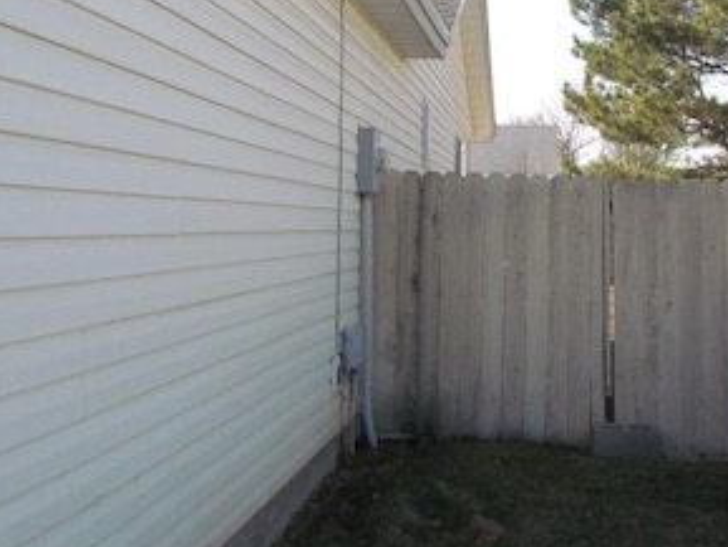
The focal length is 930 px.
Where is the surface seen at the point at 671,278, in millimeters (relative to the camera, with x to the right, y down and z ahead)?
(2061, 30, 6134)

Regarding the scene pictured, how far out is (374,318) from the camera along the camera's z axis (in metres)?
6.67

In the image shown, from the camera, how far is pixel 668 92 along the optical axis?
13.6 meters

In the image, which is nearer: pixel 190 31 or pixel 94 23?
pixel 94 23

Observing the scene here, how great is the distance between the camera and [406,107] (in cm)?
893

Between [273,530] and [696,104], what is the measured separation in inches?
437

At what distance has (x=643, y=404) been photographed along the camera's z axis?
20.5ft

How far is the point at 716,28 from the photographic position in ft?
42.3

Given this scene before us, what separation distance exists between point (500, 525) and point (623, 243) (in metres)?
2.28

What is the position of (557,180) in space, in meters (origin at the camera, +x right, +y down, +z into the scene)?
(1.33, -0.64, 6.27)

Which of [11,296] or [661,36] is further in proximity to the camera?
[661,36]

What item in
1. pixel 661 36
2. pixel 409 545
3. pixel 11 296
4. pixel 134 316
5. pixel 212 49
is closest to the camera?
pixel 11 296

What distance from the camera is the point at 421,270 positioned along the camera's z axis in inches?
260

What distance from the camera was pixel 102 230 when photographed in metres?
2.76

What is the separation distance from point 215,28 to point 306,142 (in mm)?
1571

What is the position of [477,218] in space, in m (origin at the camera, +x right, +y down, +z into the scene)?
(0.80, -0.40, 6.49)

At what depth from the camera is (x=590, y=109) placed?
1470 cm

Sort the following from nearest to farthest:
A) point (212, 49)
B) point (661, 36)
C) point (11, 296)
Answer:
point (11, 296) < point (212, 49) < point (661, 36)

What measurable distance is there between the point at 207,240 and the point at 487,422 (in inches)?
134

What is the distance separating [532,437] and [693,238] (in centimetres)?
174

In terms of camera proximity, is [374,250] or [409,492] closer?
[409,492]

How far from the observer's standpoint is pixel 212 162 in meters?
3.70
